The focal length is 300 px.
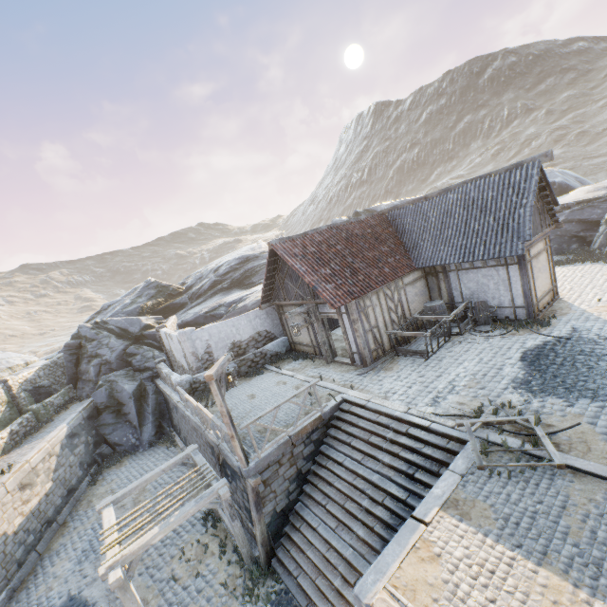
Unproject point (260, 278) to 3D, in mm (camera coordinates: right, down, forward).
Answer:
(-4012, -2337, 28219)

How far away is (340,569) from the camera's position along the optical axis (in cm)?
758

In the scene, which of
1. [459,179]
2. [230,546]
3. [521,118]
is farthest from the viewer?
[521,118]

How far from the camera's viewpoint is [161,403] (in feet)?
64.0

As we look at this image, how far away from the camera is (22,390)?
59.9ft

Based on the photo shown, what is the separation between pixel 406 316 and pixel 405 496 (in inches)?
312

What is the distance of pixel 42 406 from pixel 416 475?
21.5m

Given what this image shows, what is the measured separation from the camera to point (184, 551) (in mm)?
10406

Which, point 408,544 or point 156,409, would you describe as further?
point 156,409

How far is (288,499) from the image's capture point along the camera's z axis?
31.1 feet

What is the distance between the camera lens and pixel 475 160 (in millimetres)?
71438

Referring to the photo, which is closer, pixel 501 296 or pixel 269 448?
pixel 269 448

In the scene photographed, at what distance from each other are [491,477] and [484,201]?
420 inches

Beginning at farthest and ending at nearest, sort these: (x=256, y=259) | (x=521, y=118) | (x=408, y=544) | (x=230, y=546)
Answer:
(x=521, y=118), (x=256, y=259), (x=230, y=546), (x=408, y=544)

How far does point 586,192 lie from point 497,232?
2022cm

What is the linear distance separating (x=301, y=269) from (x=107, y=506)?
1008cm

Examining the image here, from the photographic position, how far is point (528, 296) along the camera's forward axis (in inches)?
464

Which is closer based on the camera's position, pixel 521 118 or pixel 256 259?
pixel 256 259

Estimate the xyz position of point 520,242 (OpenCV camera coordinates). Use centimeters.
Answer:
(774, -219, 1084)

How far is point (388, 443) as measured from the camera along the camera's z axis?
28.6 ft

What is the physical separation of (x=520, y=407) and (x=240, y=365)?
1183 cm

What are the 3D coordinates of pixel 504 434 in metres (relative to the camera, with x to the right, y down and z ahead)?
(4.68, 3.07, 7.08)

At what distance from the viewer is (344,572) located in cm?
749
